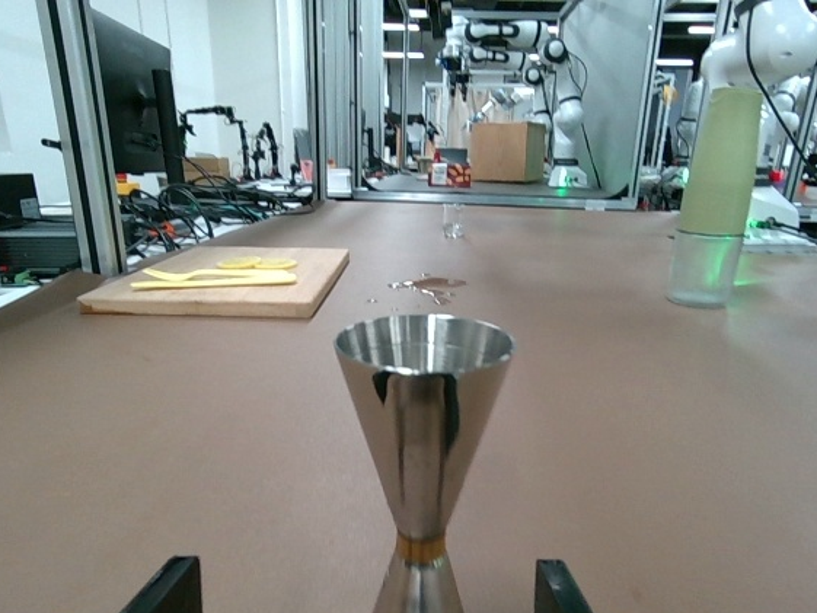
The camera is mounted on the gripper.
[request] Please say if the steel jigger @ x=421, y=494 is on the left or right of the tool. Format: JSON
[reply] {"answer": "right"}
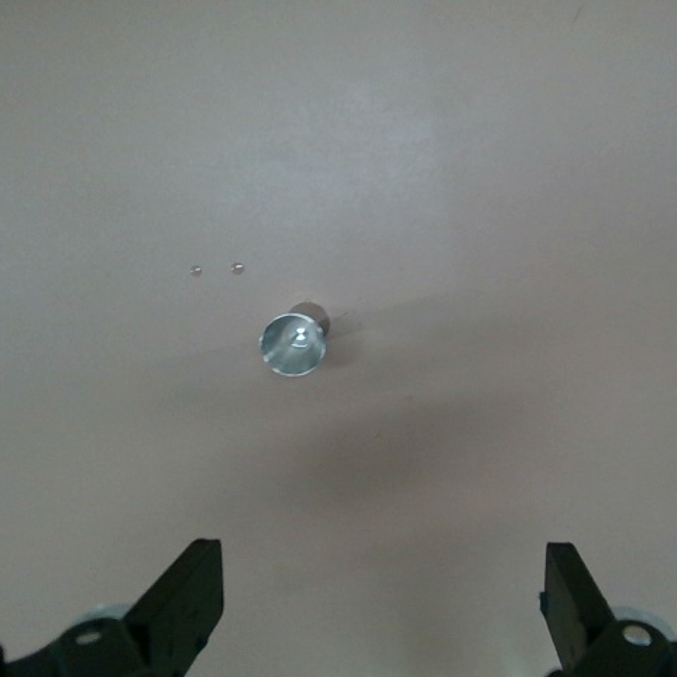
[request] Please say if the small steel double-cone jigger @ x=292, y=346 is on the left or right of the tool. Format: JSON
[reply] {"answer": "left"}
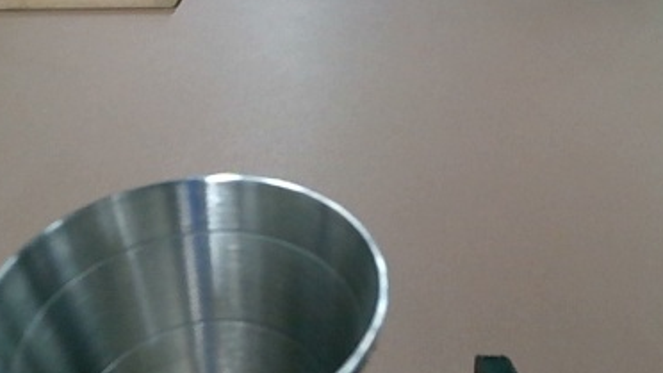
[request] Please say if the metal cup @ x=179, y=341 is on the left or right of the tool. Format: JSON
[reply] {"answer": "left"}
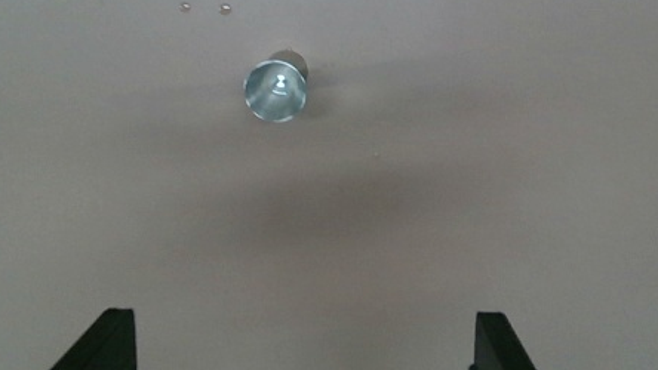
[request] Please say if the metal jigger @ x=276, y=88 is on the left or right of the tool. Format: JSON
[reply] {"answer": "left"}
